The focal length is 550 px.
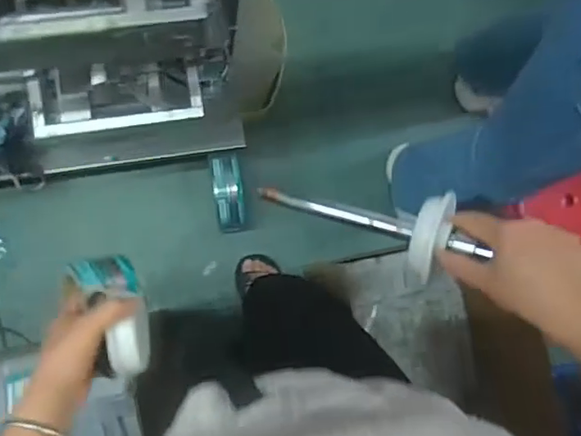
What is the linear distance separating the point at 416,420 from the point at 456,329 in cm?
99.2

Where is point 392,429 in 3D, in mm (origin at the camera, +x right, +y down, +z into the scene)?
(50, 103, 268)

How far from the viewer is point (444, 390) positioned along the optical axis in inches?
47.95

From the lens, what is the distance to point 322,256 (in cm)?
132.0

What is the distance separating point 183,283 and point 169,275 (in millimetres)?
39

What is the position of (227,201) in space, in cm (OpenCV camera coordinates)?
(-13.8, -3.7, 119.2)

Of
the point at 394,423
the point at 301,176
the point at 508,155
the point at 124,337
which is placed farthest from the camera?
the point at 301,176

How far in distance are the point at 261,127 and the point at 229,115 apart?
0.557m

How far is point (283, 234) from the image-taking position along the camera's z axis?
1.328 metres

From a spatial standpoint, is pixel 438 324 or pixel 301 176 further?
pixel 301 176

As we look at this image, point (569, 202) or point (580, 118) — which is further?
point (569, 202)

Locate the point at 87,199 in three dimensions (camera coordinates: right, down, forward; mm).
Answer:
(-532, -48, 1424)

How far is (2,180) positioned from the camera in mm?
1086

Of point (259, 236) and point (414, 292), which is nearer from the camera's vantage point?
point (414, 292)

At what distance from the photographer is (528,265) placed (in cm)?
43.4

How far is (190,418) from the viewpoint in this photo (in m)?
0.476

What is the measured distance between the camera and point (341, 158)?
1.717 metres

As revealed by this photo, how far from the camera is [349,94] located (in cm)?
166.8

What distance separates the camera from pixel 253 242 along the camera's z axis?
1.329 metres

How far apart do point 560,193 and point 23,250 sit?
123.9 cm

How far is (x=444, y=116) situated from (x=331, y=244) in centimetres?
48.5

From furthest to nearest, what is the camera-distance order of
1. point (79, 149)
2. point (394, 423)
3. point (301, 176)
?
point (301, 176) → point (79, 149) → point (394, 423)

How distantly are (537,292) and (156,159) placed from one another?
959mm
